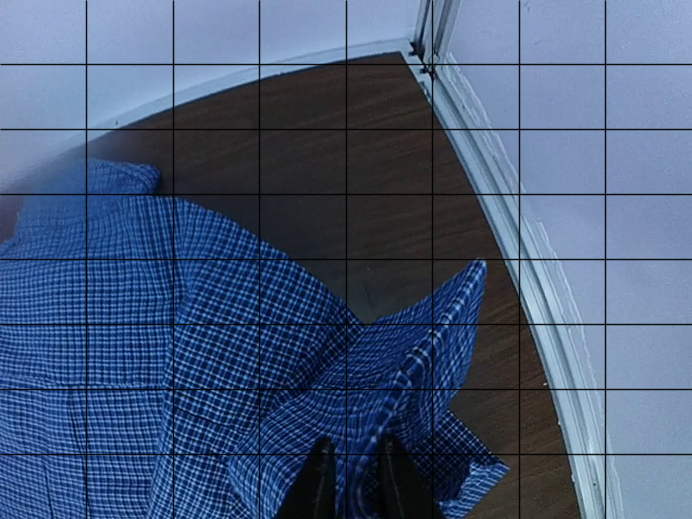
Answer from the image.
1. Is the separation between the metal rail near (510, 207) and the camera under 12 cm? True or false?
false
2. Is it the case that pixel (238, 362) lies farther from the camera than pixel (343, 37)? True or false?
false
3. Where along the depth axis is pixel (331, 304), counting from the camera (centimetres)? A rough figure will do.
24
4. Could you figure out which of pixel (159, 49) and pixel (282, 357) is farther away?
pixel (159, 49)
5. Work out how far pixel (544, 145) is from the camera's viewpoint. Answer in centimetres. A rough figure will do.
26
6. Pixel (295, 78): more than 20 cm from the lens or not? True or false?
true
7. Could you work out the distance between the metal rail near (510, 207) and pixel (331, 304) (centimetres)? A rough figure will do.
18
